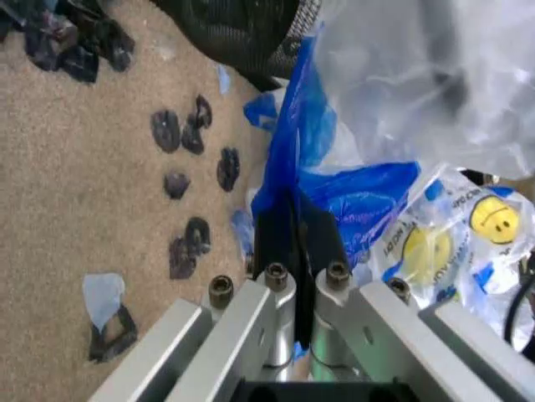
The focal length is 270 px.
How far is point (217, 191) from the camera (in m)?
0.580
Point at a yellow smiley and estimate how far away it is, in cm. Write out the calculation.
Location: (493, 219)
Endpoints: (474, 206), (515, 234)
Apparent span = √((515 − 474)² + (234 − 206)²) = 50 px
Real span ≈ 11.7 cm
Distance = focal length × real span ÷ apparent span = 270 × 11.7 ÷ 50 = 63.2 cm
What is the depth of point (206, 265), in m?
0.539
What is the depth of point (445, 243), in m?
0.650
